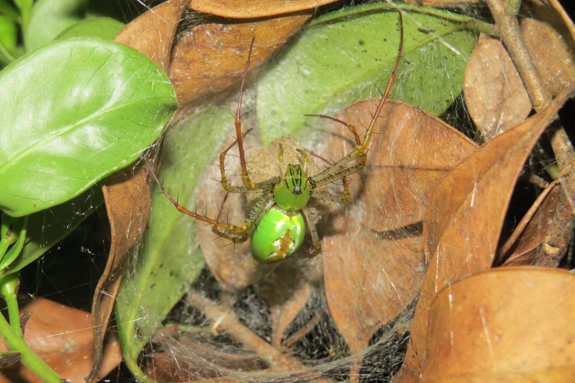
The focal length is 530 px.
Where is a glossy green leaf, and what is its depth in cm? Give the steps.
Location: (169, 231)
Endpoints: (130, 367), (208, 109)
Apparent size = √((208 - 130)² + (367 - 109)²) = 270 px
True size ≈ 4.4 cm
Distance = focal length × true size / apparent size = 530 × 4.4 / 270 = 8.6 cm
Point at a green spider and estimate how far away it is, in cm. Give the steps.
Location: (287, 191)
Endpoints: (230, 241), (401, 48)
Apparent size = √((401 - 230)² + (241 - 48)²) = 258 px
True size ≈ 4.3 cm
Distance = focal length × true size / apparent size = 530 × 4.3 / 258 = 8.8 cm
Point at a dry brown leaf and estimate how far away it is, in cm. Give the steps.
Location: (369, 280)
Endpoints: (351, 380), (383, 236)
Apparent size = √((383 - 351)² + (380 - 236)²) = 148 px
True size ≈ 2.4 cm
Distance = focal length × true size / apparent size = 530 × 2.4 / 148 = 8.6 cm
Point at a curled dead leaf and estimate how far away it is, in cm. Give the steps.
Location: (225, 52)
Endpoints: (170, 78), (310, 10)
Apparent size = √((310 - 170)² + (78 - 10)²) = 156 px
True size ≈ 2.3 cm
Distance = focal length × true size / apparent size = 530 × 2.3 / 156 = 7.8 cm
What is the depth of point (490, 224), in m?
0.060
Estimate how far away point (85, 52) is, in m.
0.064
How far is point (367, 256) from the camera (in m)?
0.087
